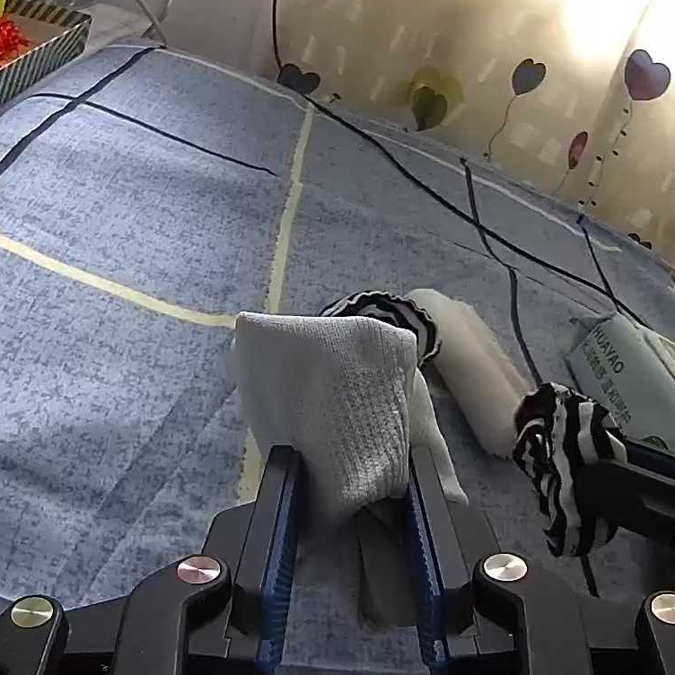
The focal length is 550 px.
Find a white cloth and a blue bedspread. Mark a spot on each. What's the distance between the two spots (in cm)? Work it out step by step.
White cloth: at (335, 387), depth ≈ 11.2 cm
Blue bedspread: at (0, 407), depth ≈ 16.3 cm
Difference in the image plane ≈ 11.8 cm
Depth difference = 16.3 − 11.2 = 5.1 cm
Total distance = √(difference in the image plane² + depth difference²) = √(11.8² + 5.1²) = 12.9 cm
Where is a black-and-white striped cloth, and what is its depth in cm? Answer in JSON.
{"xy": [564, 435], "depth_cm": 16.6}
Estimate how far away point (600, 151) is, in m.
0.635
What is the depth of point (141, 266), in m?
0.247
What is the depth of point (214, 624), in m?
0.071
